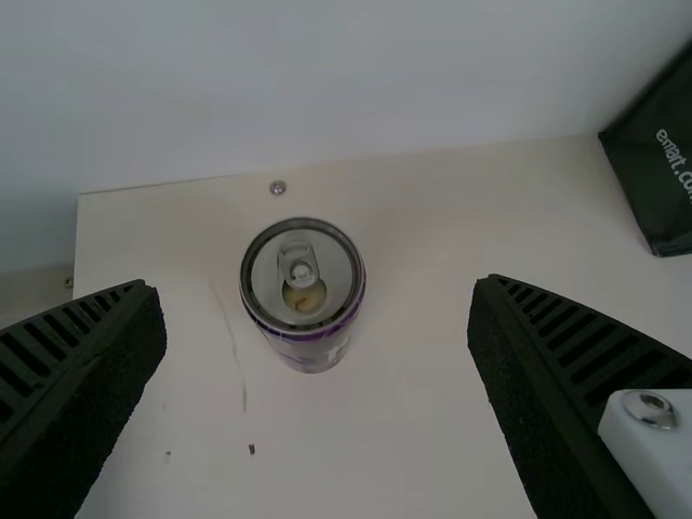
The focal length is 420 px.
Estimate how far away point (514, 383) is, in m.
0.09
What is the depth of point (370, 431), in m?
0.30
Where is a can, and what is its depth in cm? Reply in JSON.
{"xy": [301, 269], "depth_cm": 18.2}
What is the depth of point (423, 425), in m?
0.30
